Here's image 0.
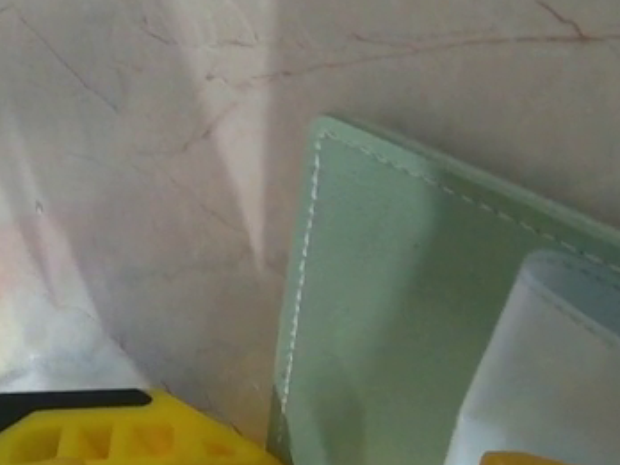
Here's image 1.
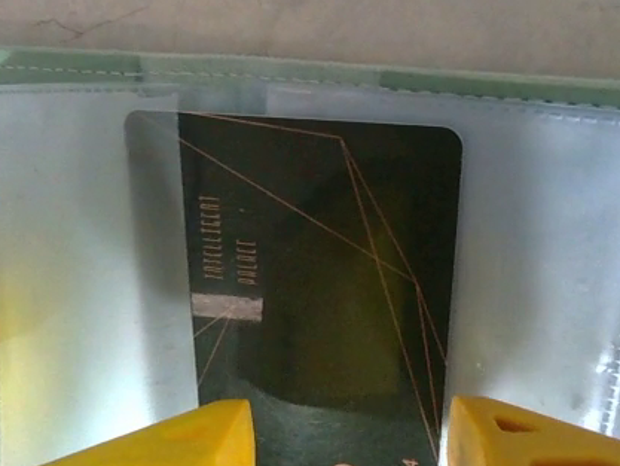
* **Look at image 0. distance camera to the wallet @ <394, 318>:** 12.2 cm.
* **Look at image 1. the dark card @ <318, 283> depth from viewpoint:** 9.7 cm.
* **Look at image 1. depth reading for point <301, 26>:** 9.3 cm.
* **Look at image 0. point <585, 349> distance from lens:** 9.3 cm.
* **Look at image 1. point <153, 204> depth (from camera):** 10.6 cm.
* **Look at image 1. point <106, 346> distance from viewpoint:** 12.1 cm.
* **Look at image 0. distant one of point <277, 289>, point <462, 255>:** Point <277, 289>.
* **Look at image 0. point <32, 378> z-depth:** 25.2 cm.
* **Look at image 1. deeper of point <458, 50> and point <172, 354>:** Point <172, 354>.
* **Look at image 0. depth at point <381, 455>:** 13.1 cm.
